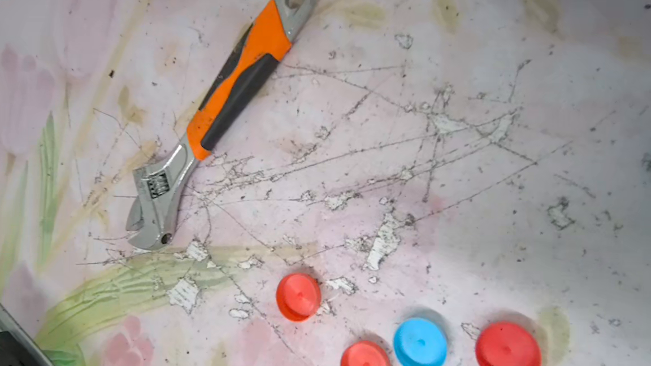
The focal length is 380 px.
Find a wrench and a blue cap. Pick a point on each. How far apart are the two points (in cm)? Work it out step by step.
Wrench: pixel (267, 40), depth ≈ 22.6 cm
Blue cap: pixel (417, 339), depth ≈ 19.6 cm
Difference across the image ≈ 17.7 cm
Depth difference = 22.6 - 19.6 = 3.0 cm
Distance = √(difference across the image² + depth difference²) = √(17.7² + 3.0²) = 18.0 cm
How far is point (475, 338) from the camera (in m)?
0.185
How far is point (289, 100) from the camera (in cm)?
23.5
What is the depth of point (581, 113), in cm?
16.8
